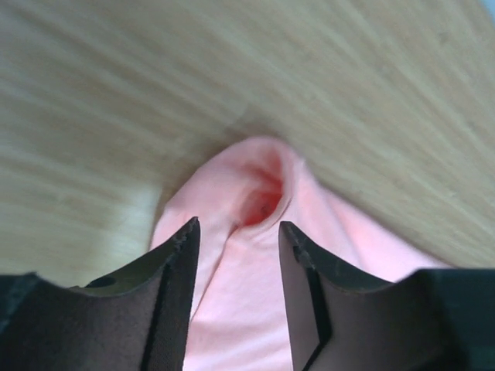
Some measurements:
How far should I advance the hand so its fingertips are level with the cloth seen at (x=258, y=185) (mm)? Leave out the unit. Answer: 37
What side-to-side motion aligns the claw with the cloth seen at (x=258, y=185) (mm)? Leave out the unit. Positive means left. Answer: -10
